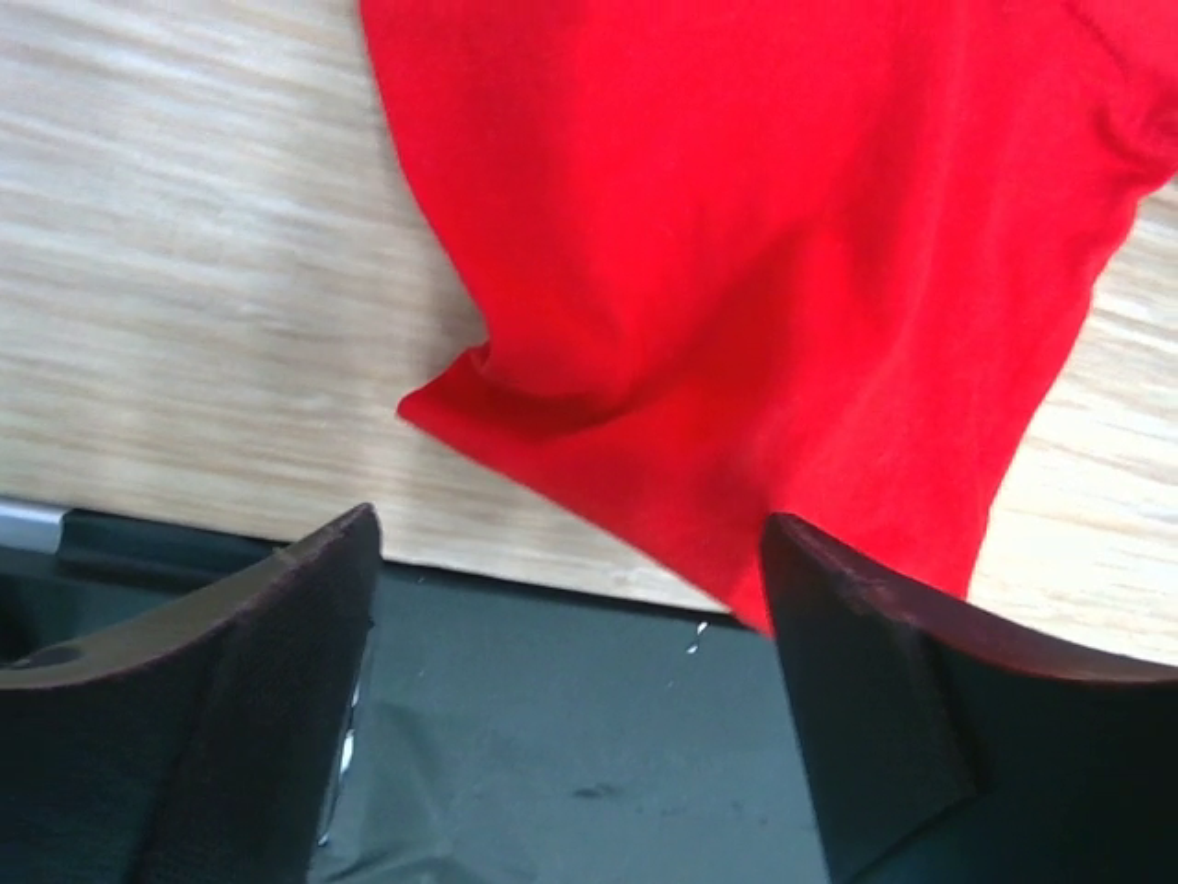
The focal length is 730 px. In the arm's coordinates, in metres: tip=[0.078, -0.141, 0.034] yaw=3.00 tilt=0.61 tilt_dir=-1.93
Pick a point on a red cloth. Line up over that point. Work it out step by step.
Red cloth: at (779, 249)
Going straight down, the gripper lands at: (568, 517)
Error right in the image ~ 0.049 m
Error up in the image ~ 0.058 m
Image right, in the arm's axes = (cos(yaw), sin(yaw)) = (cos(3.00), sin(3.00)) = (-0.990, 0.141)
Image up, in the arm's axes = (-sin(yaw), cos(yaw)) = (-0.141, -0.990)
Move = error right * image right + error up * image up = 0.049 * (-0.990, 0.141) + 0.058 * (-0.141, -0.990) = (-0.057, -0.051) m
Goal = tip + move = (0.078, -0.141) + (-0.057, -0.051) = (0.021, -0.192) m
Distance to move = sqrt((-0.057)**2 + (-0.051)**2) = 0.076 m
Lined up already (within 0.02 m)? 0.076 >= 0.02, so no
